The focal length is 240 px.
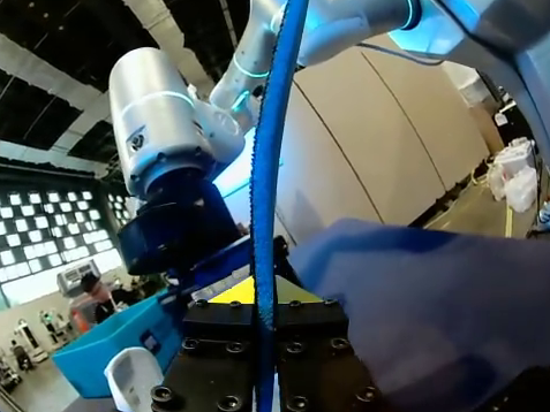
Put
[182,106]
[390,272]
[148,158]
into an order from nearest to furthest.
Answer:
[148,158] < [182,106] < [390,272]

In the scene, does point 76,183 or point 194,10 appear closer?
point 194,10

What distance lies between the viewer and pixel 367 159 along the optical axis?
2.10 m

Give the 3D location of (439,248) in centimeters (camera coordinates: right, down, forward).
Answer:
(27.7, 7.7, 33.9)

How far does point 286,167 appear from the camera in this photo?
2149 millimetres

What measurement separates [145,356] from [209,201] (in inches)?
5.65

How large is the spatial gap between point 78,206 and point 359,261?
305.22 inches

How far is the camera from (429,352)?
0.18 m

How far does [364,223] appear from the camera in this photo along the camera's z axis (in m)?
0.75

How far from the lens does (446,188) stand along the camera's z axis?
2076 millimetres

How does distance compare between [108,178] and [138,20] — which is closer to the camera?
[138,20]

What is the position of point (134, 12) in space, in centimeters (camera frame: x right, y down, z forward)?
(-240.5, -326.1, 263.0)

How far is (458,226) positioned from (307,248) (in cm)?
153.7

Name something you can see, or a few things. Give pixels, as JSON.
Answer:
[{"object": "insole", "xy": [266, 166]}]

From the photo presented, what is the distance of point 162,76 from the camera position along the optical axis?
0.22 m

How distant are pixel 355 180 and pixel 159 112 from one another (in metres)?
2.10

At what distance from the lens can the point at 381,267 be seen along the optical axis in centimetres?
42.5

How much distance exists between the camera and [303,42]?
0.31m
